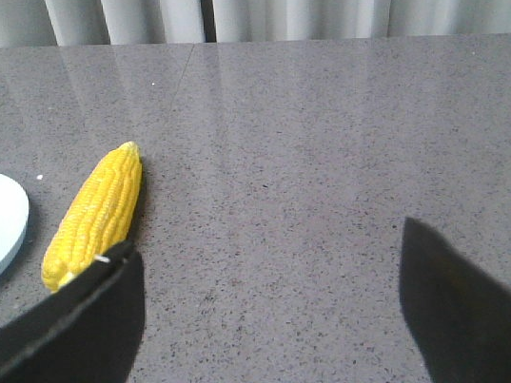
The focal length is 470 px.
- measured fingertip distance to the corn: 0.278 m.
